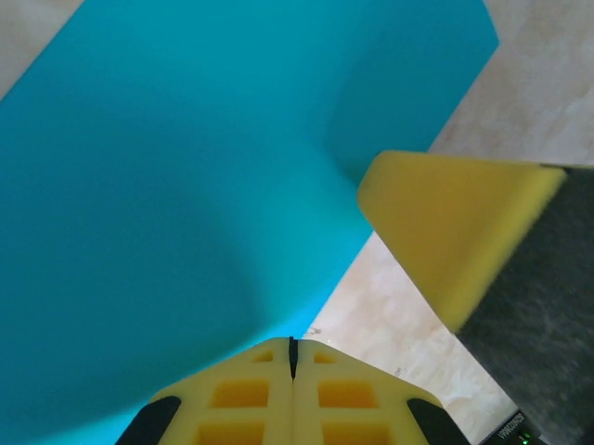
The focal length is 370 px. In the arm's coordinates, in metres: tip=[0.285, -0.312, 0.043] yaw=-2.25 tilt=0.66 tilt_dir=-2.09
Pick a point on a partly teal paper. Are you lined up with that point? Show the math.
Partly teal paper: pixel (190, 143)
Where the gripper would land if lowered straight down: (248, 317)
Error right in the image: about -0.014 m
Error up in the image: about 0.053 m
Image right, in the arm's axes = (cos(yaw), sin(yaw)) = (cos(-2.25), sin(-2.25)) = (-0.628, -0.778)
Image up, in the arm's axes = (-sin(yaw), cos(yaw)) = (0.778, -0.628)
Move = error right * image right + error up * image up = -0.014 * (-0.628, -0.778) + 0.053 * (0.778, -0.628) = (0.050, -0.022) m
Target = tip + move = (0.285, -0.312) + (0.050, -0.022) = (0.335, -0.334) m
Length of the move = sqrt(0.050^2 + (-0.022)^2) = 0.055 m
Lined up (within 0.02 m)? 0.055 >= 0.02, so no
